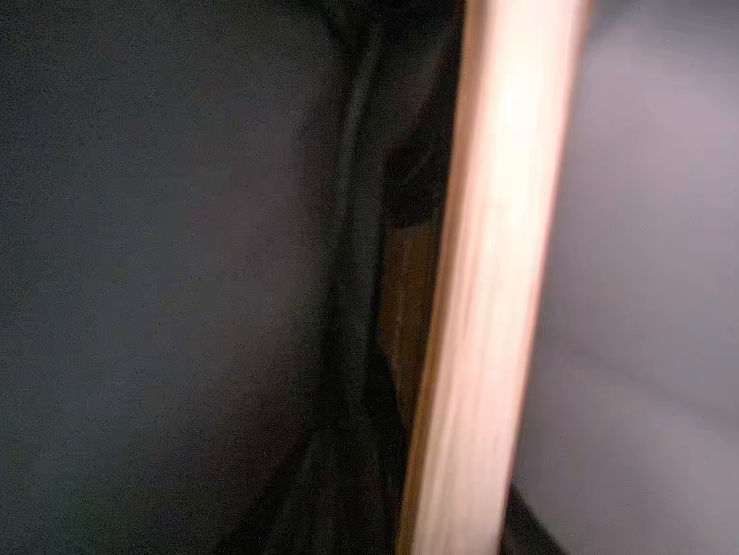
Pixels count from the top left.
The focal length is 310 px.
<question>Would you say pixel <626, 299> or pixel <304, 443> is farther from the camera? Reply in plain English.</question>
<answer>Pixel <626, 299> lies farther out.</answer>
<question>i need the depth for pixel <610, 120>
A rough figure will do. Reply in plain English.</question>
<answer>Looks like 11 cm.</answer>
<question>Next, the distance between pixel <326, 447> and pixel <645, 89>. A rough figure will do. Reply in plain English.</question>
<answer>About 16 cm apart.</answer>
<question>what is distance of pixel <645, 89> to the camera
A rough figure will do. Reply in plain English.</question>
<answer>10 cm from the camera.</answer>
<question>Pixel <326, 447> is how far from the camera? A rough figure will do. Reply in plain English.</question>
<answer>About 11 cm from the camera.</answer>
